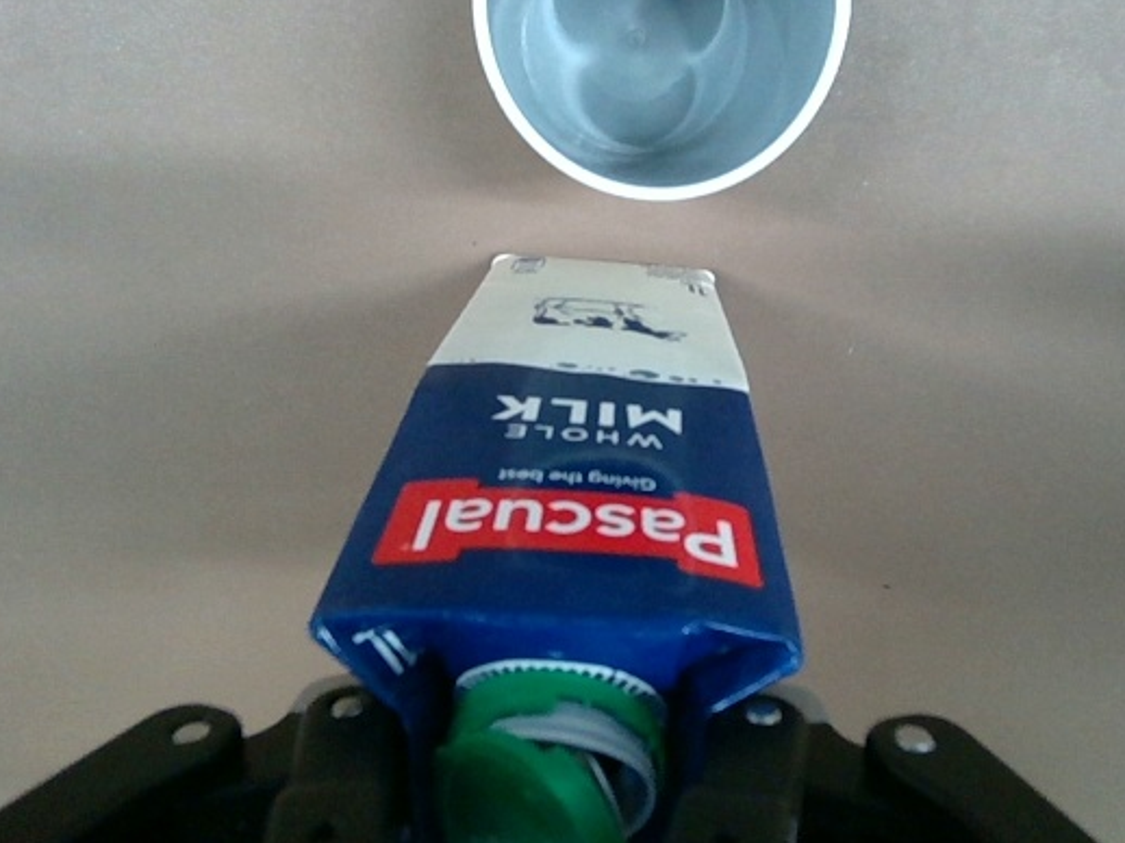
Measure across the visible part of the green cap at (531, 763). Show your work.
Physical span ≈ 3.0 cm
Opposite edges: (435, 763), (661, 763)
Apparent span = 661 - 435 = 226 px
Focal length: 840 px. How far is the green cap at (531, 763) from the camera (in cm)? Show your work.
Depth = focal length * physical span / apparent span = 840 * 3.0 / 226 = 11.2 cm
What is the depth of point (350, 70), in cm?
26.8
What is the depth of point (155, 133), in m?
0.271
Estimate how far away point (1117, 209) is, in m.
0.288
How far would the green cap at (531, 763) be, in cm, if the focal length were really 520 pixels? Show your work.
Depth = focal length * physical span / apparent span = 520 * 3.0 / 226 = 6.9 cm
